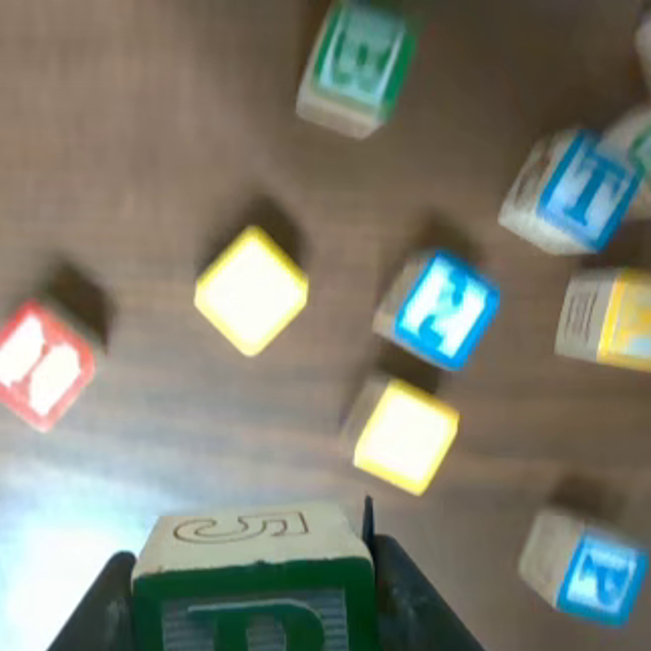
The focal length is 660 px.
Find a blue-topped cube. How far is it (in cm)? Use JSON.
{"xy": [436, 311], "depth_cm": 23.2}
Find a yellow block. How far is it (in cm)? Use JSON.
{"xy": [410, 432], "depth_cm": 23.7}
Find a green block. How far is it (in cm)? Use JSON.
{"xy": [252, 577], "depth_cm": 7.4}
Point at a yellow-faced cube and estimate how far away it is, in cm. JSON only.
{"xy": [252, 285], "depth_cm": 22.7}
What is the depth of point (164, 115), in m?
0.25
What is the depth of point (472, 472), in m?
0.27
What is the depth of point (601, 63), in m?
0.26
